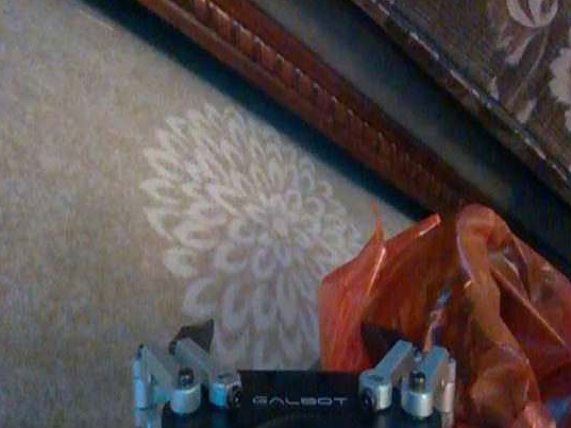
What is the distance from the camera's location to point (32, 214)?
330 millimetres

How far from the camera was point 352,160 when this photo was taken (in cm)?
86.8

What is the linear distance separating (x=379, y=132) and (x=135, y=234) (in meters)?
0.480

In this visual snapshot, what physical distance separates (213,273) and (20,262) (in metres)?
0.197

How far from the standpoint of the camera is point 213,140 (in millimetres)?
567

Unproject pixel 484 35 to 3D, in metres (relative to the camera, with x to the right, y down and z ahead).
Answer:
(0.292, -0.197, 0.520)

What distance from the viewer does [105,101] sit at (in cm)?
46.7

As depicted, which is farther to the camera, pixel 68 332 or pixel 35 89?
pixel 35 89

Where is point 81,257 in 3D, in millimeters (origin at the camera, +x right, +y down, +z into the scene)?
(-205, 33, 336)

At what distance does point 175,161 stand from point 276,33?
0.749ft

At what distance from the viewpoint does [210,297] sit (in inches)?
15.99

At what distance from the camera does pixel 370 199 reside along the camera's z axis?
2.716 feet

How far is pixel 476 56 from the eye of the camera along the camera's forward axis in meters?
0.533

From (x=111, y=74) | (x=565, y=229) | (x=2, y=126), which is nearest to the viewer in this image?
(x=2, y=126)

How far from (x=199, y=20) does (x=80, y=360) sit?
39.8 centimetres

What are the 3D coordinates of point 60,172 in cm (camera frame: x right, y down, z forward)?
(-24.9, -3.4, 37.0)

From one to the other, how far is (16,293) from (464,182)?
817 millimetres

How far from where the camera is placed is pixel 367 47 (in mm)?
600

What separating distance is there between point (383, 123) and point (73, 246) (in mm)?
550

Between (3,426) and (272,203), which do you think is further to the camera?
(272,203)

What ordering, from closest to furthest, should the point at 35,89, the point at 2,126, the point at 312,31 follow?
the point at 2,126
the point at 35,89
the point at 312,31

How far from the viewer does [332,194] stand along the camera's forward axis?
0.725 m
